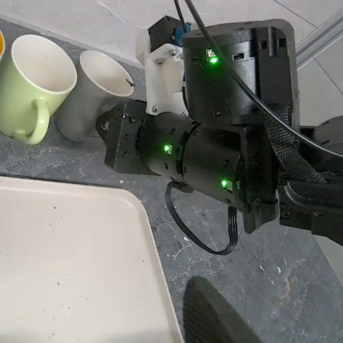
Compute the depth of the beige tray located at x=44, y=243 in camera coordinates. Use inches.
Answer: 13.8 in
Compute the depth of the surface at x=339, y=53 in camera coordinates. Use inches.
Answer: 33.7 in
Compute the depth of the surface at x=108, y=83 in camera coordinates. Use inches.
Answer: 16.5 in
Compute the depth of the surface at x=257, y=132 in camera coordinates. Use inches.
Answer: 9.8 in
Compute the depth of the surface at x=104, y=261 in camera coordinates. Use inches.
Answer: 15.8 in
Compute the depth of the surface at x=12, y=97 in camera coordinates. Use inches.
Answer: 12.6 in
